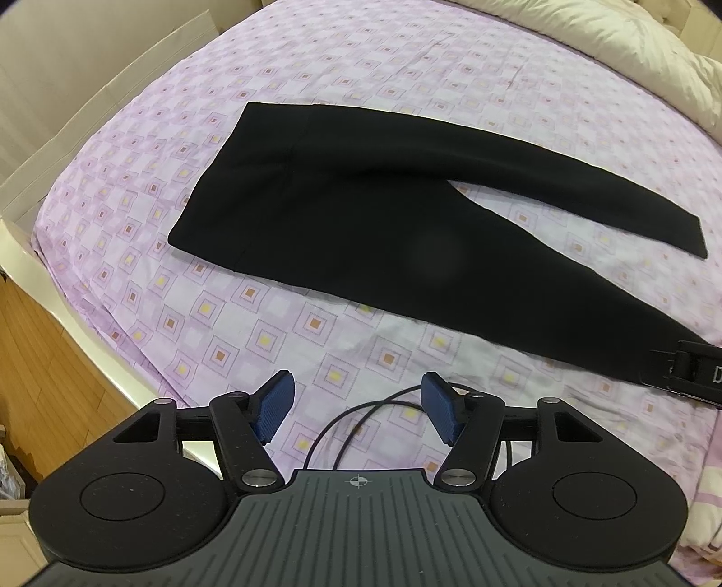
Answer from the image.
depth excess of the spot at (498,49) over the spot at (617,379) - 25.0 cm
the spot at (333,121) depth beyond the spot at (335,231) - 6.2 cm
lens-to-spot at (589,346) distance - 32.7 cm
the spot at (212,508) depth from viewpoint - 5.1 cm
